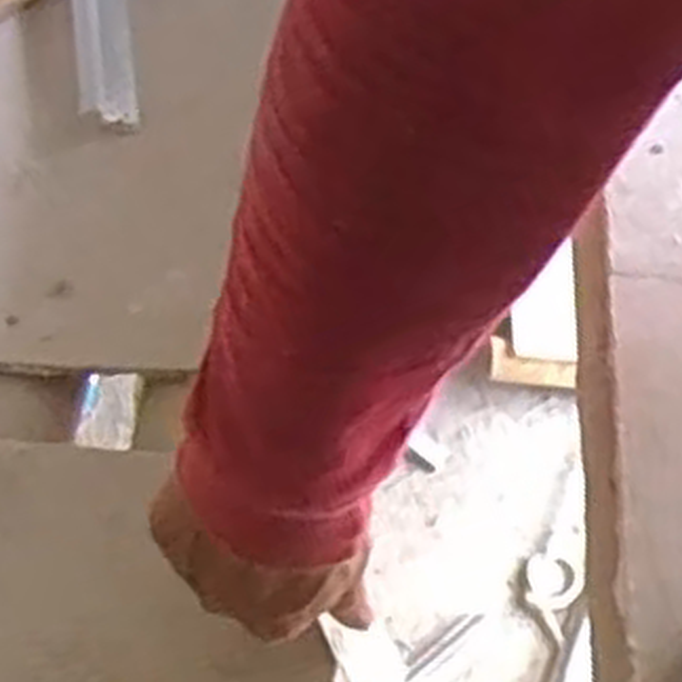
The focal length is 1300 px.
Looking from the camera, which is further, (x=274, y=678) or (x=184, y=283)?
(x=184, y=283)

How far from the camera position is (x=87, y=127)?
841 millimetres

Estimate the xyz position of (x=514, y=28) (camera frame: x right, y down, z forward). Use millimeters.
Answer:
(42, -76, 318)

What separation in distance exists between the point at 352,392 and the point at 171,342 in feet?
1.01

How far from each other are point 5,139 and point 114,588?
0.33 metres

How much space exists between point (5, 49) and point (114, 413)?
11.93 inches

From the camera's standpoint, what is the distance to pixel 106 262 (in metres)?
0.78

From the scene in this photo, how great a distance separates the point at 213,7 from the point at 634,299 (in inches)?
20.33

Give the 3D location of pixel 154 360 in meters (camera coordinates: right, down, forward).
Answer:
(-0.106, 0.011, 0.730)

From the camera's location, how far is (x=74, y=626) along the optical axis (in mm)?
629

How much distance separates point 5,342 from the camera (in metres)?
0.73

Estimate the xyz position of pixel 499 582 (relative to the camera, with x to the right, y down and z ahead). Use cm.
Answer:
(26.2, 40.0, 219.7)

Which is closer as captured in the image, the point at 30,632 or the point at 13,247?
the point at 30,632

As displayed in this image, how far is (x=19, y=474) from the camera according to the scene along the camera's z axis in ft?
2.22

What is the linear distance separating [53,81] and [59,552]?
36.1cm

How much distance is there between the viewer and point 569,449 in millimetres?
2271

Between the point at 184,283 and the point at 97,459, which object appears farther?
the point at 184,283

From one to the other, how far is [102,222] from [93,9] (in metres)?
0.18

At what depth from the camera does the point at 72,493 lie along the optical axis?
67.2cm

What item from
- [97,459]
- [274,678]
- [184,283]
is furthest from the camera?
[184,283]

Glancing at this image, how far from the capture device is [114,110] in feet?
2.78

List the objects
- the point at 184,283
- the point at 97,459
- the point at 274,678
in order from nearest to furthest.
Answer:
the point at 274,678 → the point at 97,459 → the point at 184,283

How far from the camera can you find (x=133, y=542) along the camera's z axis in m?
0.66
